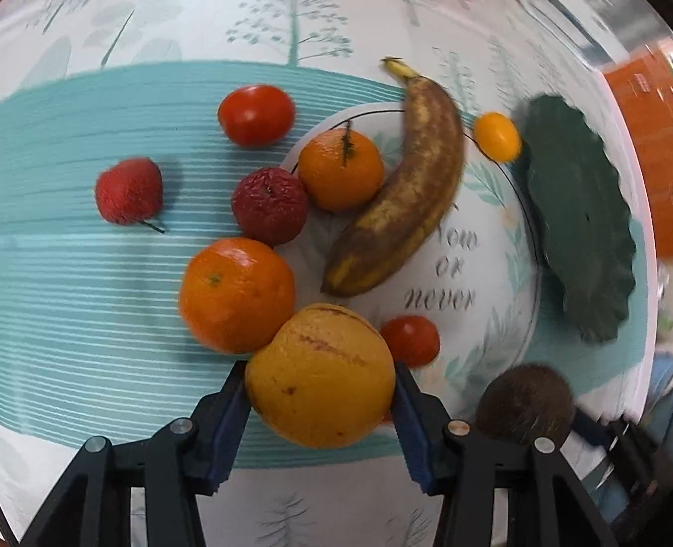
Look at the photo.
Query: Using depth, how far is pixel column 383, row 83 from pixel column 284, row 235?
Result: 13.0 centimetres
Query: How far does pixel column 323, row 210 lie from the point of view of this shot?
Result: 15.2 centimetres
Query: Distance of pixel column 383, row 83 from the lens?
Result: 17.2 centimetres
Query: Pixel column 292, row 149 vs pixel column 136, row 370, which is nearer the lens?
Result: Pixel column 136, row 370
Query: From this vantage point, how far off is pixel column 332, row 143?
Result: 12.3 centimetres
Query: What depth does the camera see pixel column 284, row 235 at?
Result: 12.7 centimetres
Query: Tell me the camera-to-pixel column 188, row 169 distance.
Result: 13.4 centimetres
